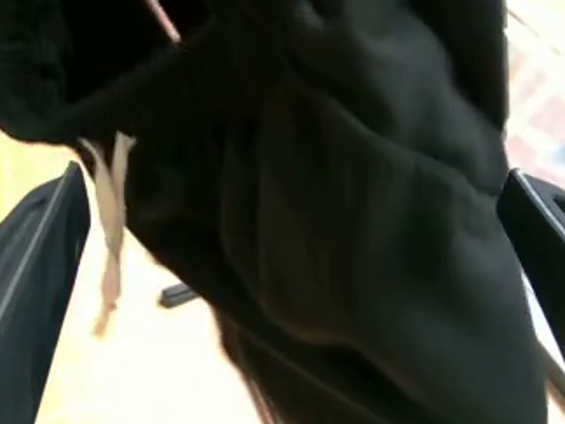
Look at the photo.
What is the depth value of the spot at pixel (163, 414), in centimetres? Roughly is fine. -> 107
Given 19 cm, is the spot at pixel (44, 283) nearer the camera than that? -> yes
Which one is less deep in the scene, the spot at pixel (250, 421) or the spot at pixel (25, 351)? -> spot at pixel (25, 351)
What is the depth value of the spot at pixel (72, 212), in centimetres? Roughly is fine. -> 14
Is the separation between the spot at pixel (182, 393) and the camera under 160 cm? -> yes
